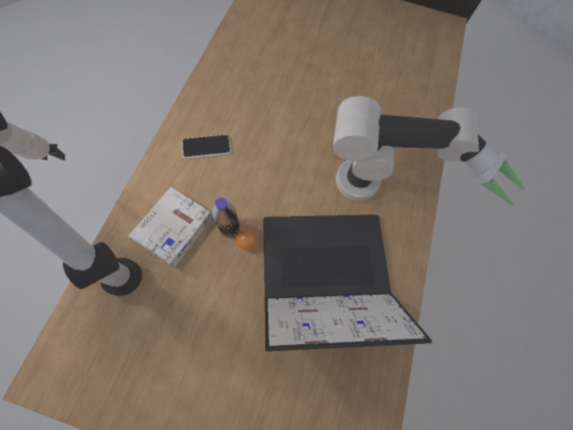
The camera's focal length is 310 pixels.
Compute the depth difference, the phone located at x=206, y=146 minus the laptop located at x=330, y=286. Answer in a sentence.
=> The camera's distance to the phone located at x=206, y=146 is greater than its distance to the laptop located at x=330, y=286 by 14.1 centimeters.
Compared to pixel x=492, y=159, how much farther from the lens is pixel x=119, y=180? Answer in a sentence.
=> The camera's distance to pixel x=119, y=180 is greater than its distance to pixel x=492, y=159 by 107.9 centimeters.
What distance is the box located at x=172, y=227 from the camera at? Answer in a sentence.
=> As far as I can tell, the box located at x=172, y=227 is 87.7 centimeters from the camera.
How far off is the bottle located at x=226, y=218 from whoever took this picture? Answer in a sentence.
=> In this image, the depth of the bottle located at x=226, y=218 is roughly 78.9 centimeters.
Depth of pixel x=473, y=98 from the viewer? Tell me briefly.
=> Along the camera's viewing axis, pixel x=473, y=98 is 238.5 centimeters out.
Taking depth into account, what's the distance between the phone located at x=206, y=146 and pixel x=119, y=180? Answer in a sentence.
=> The direct distance between the phone located at x=206, y=146 and pixel x=119, y=180 works out to 123.7 centimeters.
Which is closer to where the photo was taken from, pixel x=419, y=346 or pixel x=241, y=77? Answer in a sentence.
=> Out of pixel x=419, y=346 and pixel x=241, y=77, closest to the camera is pixel x=241, y=77.
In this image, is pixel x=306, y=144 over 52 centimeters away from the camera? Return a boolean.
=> True
